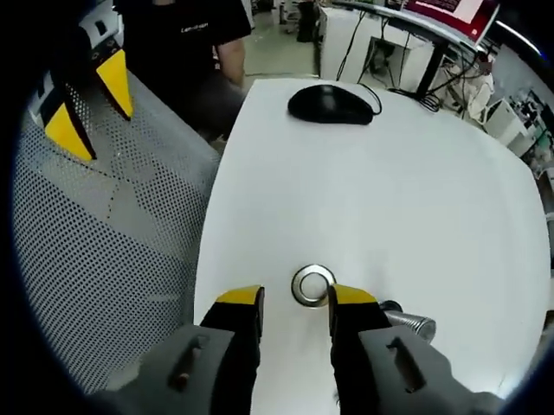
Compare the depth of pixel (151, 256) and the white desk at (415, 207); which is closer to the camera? pixel (151, 256)
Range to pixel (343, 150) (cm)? 19.2 centimetres
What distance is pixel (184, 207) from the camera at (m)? 0.170 metres
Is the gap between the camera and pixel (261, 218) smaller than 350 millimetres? yes
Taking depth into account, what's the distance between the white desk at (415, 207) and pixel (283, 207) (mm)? 141 millimetres
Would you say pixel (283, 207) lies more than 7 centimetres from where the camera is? yes
